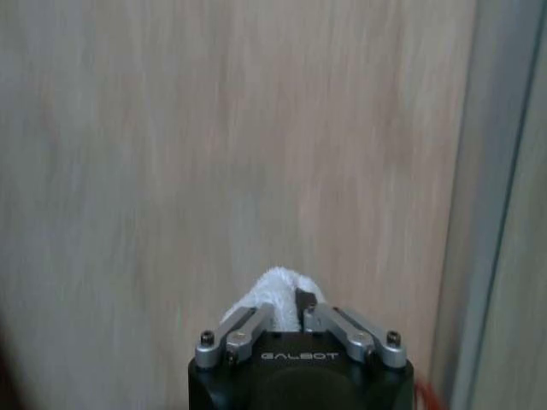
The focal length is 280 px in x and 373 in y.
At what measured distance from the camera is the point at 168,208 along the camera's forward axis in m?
0.258

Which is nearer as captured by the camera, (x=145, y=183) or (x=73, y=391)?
(x=145, y=183)

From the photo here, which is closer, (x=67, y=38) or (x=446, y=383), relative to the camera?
(x=67, y=38)

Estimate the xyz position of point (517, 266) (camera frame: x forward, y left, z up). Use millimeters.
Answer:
(269, -234, -41)

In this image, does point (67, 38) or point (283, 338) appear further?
point (67, 38)

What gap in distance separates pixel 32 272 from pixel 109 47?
0.178 meters

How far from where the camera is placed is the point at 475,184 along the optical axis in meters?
0.282

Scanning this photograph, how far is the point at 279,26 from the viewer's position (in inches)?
8.90

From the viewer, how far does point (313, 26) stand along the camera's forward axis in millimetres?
228

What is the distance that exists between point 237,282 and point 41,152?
19.1cm

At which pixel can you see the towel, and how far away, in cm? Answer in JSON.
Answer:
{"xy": [275, 289], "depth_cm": 17.8}

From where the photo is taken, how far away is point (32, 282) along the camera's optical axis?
0.265m

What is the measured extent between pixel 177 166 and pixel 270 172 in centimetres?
8.4

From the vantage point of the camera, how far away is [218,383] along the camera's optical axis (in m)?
0.112

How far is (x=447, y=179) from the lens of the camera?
0.278 metres

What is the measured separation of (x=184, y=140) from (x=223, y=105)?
4.2 centimetres

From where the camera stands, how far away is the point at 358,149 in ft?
0.855

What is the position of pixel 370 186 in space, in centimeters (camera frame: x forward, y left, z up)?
(27.2, -9.2, 1.7)
